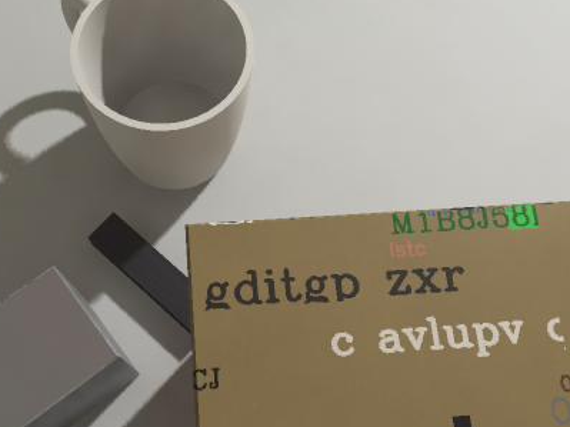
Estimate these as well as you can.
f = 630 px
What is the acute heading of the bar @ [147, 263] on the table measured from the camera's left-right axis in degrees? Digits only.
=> 40
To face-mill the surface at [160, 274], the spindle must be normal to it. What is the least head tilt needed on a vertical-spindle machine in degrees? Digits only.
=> 0
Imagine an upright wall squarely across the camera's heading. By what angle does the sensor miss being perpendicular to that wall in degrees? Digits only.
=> 22
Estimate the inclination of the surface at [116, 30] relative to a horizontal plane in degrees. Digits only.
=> 87
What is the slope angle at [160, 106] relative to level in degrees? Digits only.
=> 0
